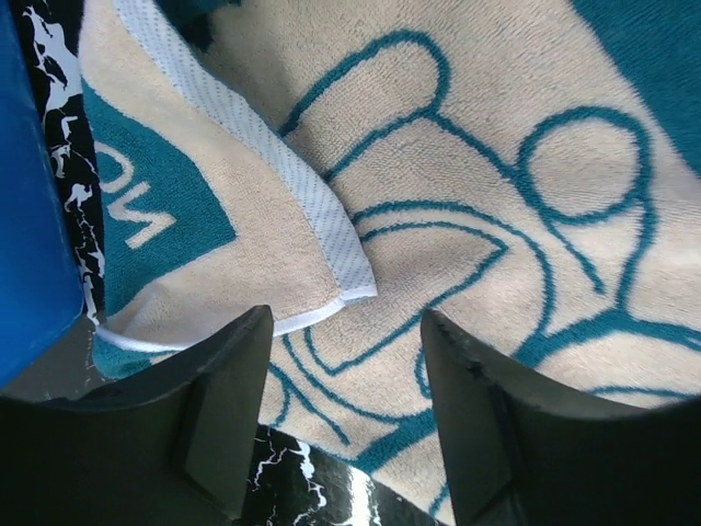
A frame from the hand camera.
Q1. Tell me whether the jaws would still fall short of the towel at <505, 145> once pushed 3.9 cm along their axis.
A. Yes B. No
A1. A

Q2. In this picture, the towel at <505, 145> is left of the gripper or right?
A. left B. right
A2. B

